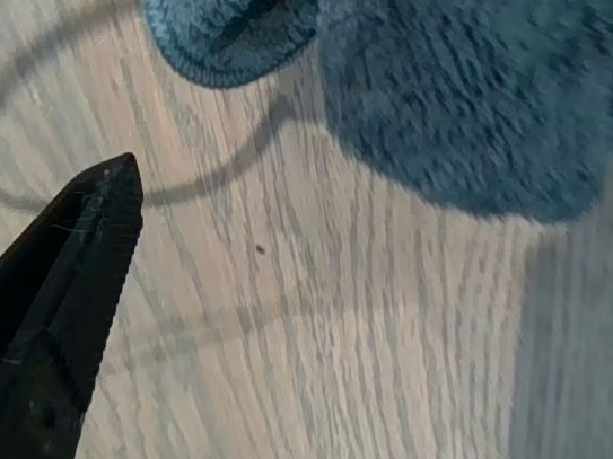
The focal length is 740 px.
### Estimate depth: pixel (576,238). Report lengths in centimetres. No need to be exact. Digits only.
21

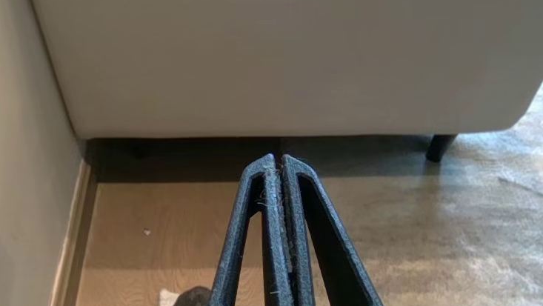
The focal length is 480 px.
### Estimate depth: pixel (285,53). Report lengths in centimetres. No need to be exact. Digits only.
78

